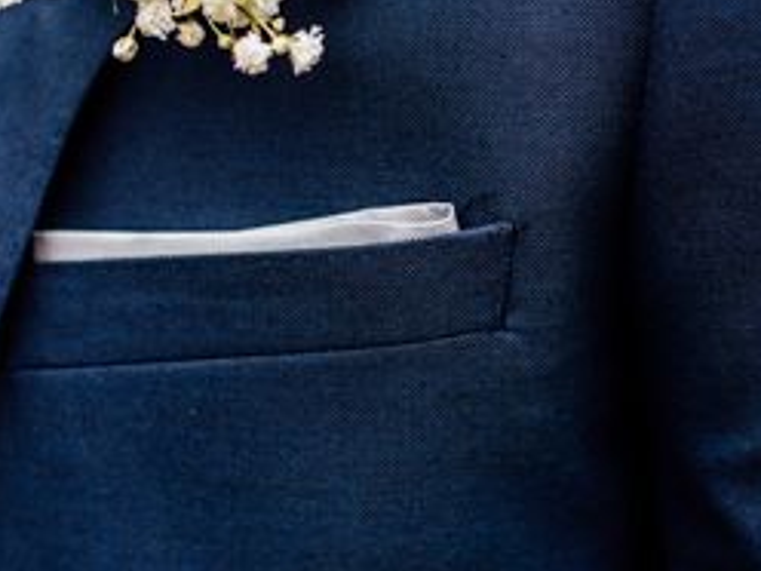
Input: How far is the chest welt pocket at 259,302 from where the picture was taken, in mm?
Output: 751
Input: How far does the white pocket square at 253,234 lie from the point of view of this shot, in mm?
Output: 750
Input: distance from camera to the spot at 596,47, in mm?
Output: 741
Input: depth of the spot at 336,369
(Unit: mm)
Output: 754
